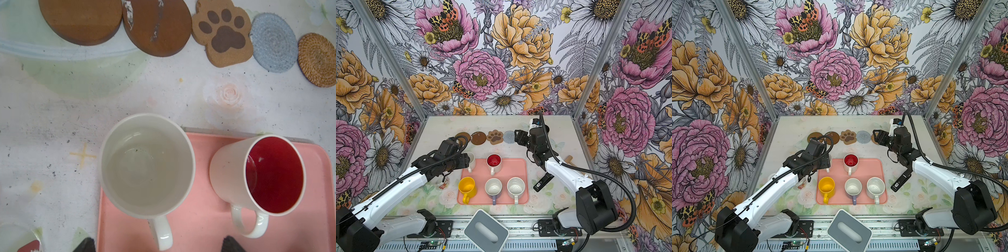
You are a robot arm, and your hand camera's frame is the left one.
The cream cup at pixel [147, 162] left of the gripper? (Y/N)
Y
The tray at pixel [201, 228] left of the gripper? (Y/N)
N
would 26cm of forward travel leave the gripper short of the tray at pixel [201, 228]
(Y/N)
N
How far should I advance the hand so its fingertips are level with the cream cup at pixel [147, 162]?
0.147m
